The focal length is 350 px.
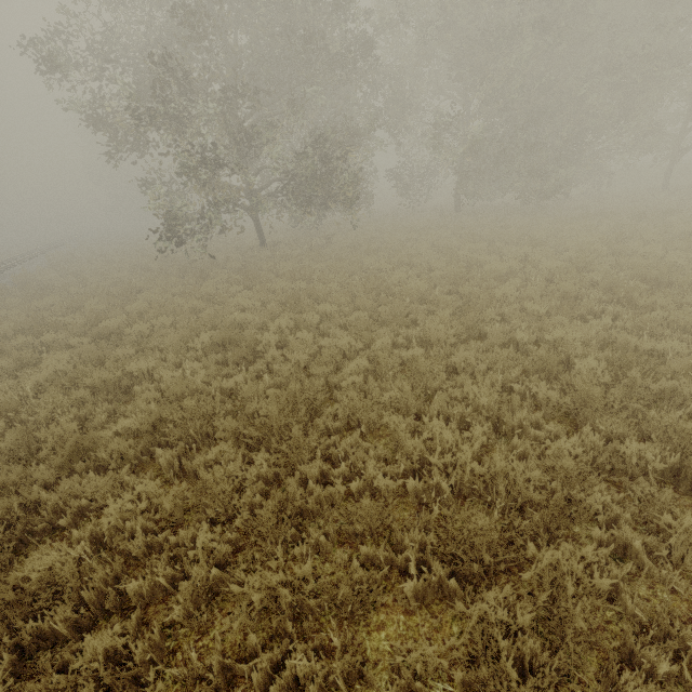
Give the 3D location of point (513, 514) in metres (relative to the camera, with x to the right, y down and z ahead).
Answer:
(1.60, 1.61, 3.32)

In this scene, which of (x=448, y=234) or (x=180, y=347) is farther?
(x=448, y=234)

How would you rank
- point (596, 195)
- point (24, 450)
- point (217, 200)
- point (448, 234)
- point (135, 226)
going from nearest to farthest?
point (24, 450) → point (217, 200) → point (448, 234) → point (596, 195) → point (135, 226)

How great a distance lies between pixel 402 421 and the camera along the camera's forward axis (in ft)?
15.9

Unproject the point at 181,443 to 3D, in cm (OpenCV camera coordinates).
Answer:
(-233, 139, 490)

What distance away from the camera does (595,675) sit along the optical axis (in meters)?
2.51

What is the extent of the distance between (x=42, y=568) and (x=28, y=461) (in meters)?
3.01

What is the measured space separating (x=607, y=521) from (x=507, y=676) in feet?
6.30

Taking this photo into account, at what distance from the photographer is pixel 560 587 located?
2.82 m

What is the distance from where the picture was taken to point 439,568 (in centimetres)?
297

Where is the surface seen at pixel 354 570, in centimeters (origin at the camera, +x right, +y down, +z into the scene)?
(7, 203, 313)

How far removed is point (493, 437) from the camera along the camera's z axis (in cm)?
462

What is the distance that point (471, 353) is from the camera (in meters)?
6.01

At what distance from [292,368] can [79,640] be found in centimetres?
442

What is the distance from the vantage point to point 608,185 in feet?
80.9

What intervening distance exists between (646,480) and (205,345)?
316 inches

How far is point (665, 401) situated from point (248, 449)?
5909 mm

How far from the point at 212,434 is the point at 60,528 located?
200 centimetres

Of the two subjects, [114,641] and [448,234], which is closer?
[114,641]

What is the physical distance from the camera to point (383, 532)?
3715 millimetres

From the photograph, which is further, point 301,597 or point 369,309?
point 369,309

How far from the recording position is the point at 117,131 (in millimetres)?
16562

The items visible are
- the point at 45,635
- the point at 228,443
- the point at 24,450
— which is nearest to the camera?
the point at 45,635
